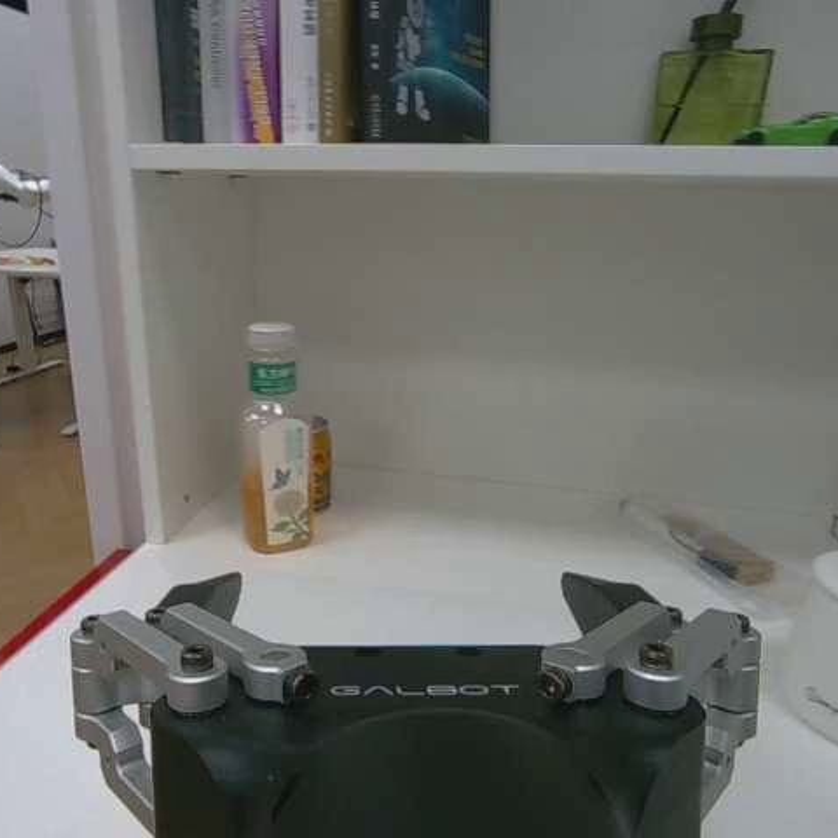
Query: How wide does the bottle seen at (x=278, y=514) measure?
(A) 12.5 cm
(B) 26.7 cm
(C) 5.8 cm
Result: C
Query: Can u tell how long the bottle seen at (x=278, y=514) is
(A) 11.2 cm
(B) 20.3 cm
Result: B
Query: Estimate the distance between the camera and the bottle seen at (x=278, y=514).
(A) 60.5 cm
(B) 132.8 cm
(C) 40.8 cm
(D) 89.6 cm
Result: A
